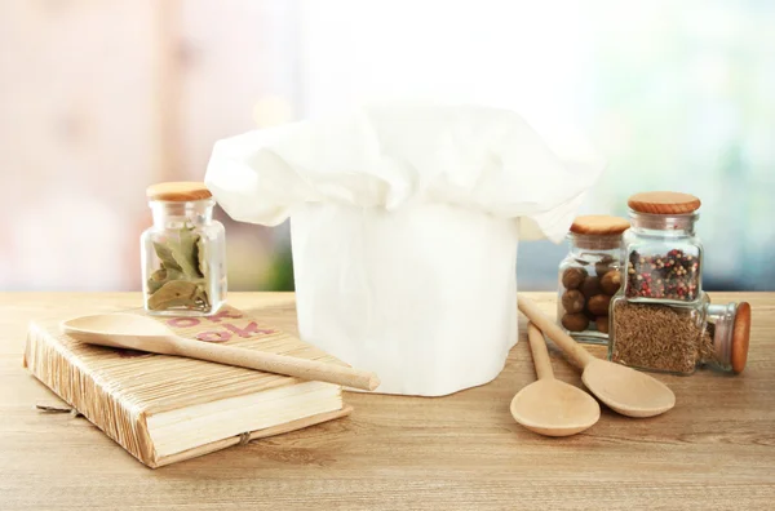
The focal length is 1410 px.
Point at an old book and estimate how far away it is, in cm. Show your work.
Position in the image: (182, 389)
Opposite edges: (32, 373), (340, 399)
Span in pixels = √((340 − 32)² + (399 − 373)²) = 309 px
Real span ≈ 21.4 cm
Depth = focal length × real span ÷ span in pixels = 1410 × 21.4 ÷ 309 = 97.7 cm
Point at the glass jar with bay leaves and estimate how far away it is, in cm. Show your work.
Position in the image: (182, 252)
Opposite edges: (180, 182), (185, 315)
Span in pixels = √((185 − 180)² + (315 − 182)²) = 133 px
Real span ≈ 11.2 cm
Depth = focal length × real span ÷ span in pixels = 1410 × 11.2 ÷ 133 = 118.7 cm
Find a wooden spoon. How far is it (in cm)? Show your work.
Position in the image: (204, 350)
Opposite edges: (65, 321), (377, 383)
Span in pixels = √((377 − 65)² + (383 − 321)²) = 318 px
Real span ≈ 23.2 cm
Depth = focal length × real span ÷ span in pixels = 1410 × 23.2 ÷ 318 = 102.9 cm
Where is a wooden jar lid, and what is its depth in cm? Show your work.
Position in the image: (740, 337)
Opposite edges: (738, 372), (744, 302)
Span in pixels = √((744 − 738)² + (372 − 302)²) = 70 px
Real span ≈ 5.4 cm
Depth = focal length × real span ÷ span in pixels = 1410 × 5.4 ÷ 70 = 108.8 cm
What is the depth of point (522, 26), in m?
1.410
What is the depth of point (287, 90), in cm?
143.1
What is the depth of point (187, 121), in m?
1.439
